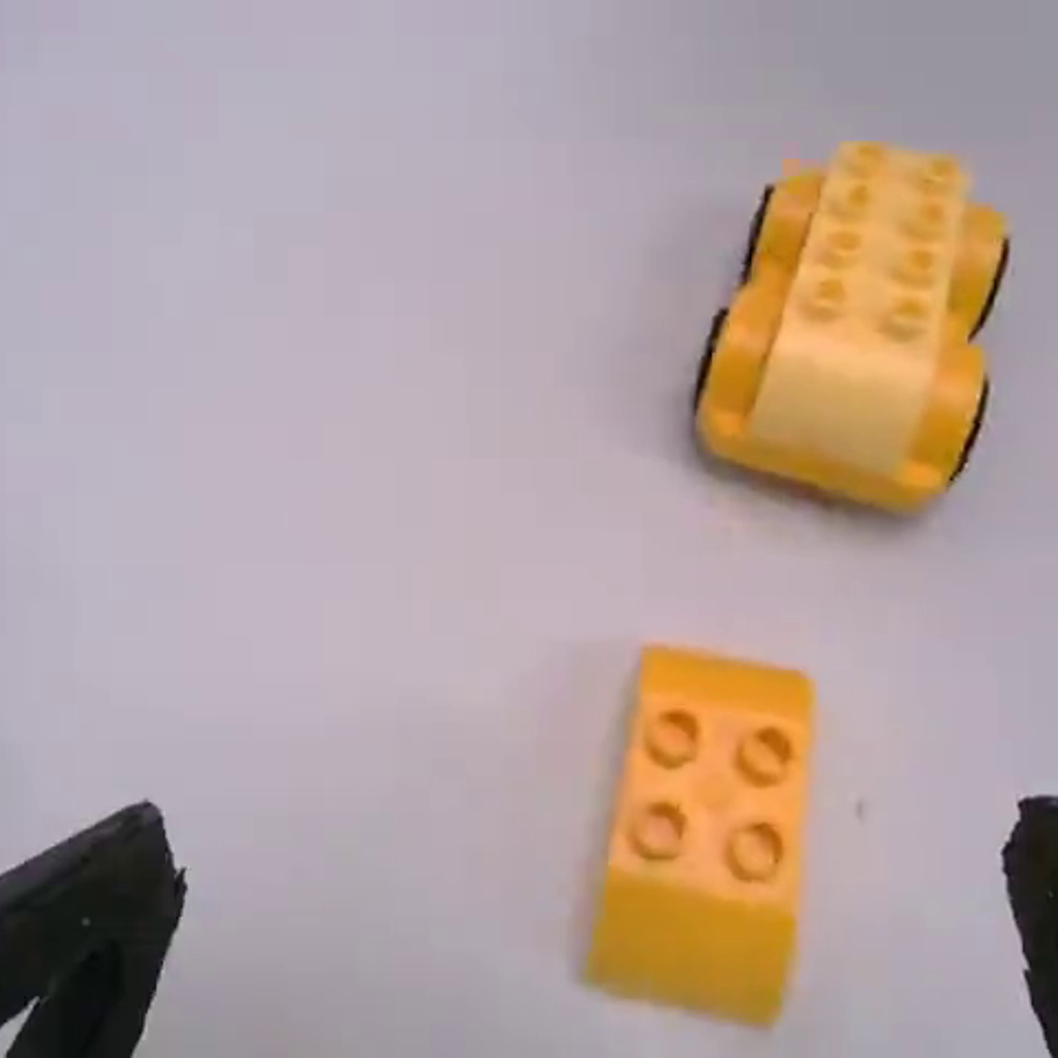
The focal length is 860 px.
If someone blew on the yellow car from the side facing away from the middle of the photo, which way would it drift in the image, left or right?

left

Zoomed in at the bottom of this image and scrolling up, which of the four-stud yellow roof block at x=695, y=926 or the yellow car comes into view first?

the four-stud yellow roof block

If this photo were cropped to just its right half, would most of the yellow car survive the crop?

yes

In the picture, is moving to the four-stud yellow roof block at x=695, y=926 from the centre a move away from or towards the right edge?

towards

